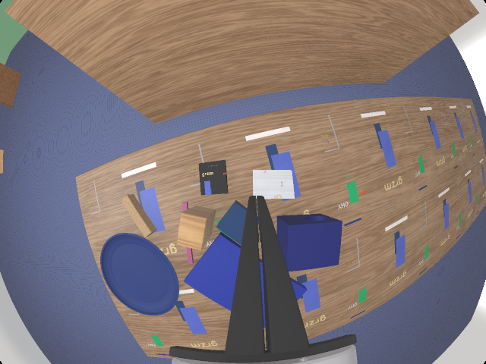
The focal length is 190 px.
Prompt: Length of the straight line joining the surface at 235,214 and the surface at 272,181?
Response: 9 cm

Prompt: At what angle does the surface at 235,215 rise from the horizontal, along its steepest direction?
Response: 0 deg

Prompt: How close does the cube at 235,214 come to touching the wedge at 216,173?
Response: 2 cm

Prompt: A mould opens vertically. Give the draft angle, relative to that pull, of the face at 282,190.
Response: 70 deg

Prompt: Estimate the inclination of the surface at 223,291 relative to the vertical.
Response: 90 deg

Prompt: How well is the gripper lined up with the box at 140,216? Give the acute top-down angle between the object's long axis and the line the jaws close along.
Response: 54 deg

